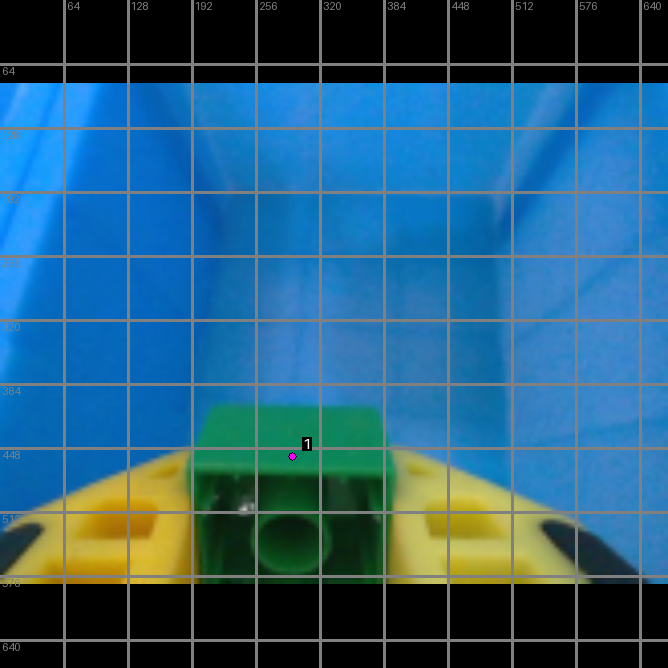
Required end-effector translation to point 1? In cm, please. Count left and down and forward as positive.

+0.0, -2.1, -1.6

